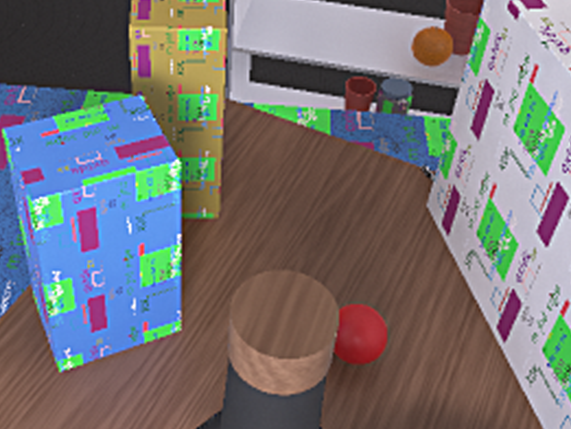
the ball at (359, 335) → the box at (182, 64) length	8.4 in
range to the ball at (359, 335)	22.0 in
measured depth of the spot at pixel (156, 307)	22.0 in
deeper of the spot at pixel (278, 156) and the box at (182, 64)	The spot at pixel (278, 156)
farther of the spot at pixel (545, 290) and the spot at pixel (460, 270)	The spot at pixel (460, 270)
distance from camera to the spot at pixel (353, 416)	22.0 in
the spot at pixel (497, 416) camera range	22.4 in
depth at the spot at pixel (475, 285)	24.8 in
